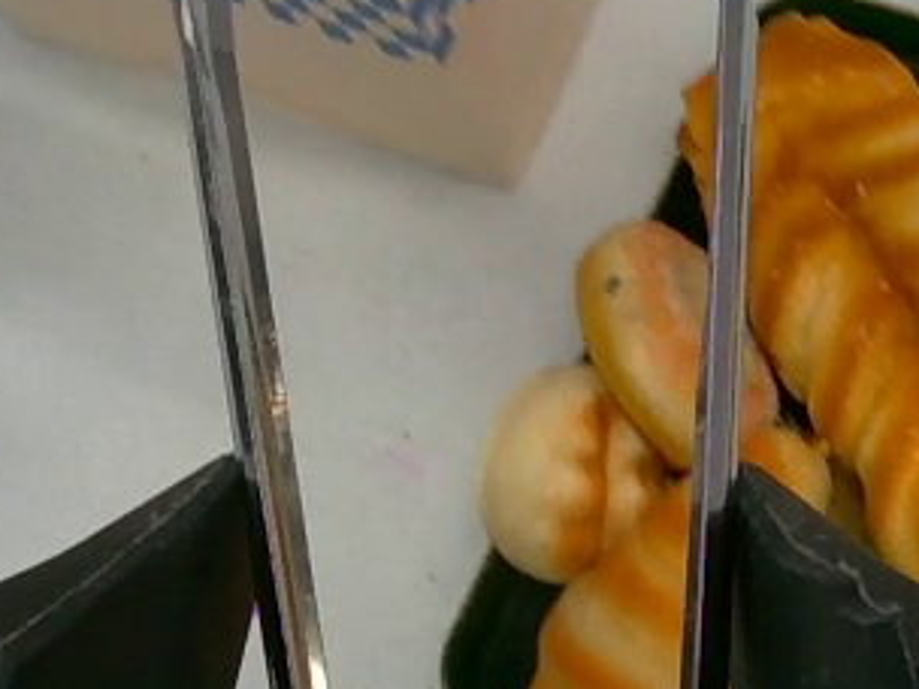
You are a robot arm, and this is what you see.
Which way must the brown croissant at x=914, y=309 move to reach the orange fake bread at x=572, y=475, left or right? Left.
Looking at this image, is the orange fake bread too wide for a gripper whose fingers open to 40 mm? Yep.
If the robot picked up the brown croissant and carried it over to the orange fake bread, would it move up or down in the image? Down.
